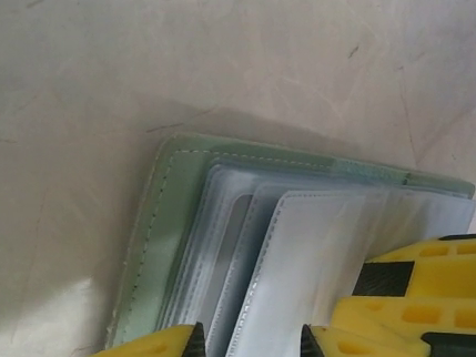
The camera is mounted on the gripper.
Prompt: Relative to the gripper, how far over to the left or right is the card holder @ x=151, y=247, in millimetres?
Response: left by 24

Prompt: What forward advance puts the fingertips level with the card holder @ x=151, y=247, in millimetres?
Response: 18

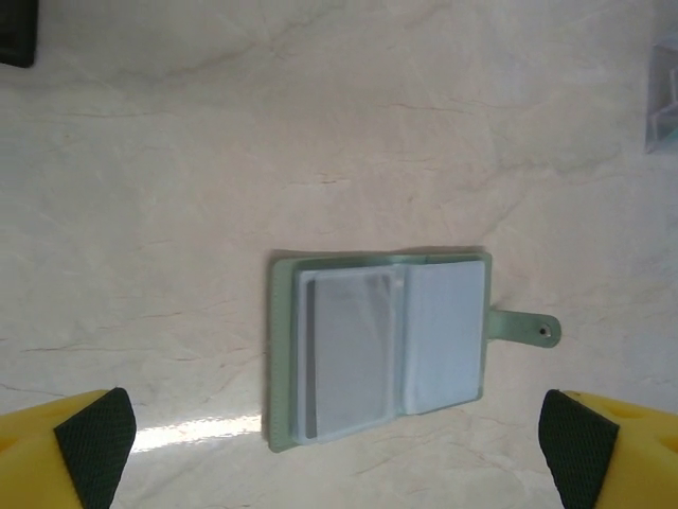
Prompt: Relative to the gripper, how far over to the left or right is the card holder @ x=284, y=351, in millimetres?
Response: left by 26

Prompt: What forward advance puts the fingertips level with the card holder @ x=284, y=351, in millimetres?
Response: 106

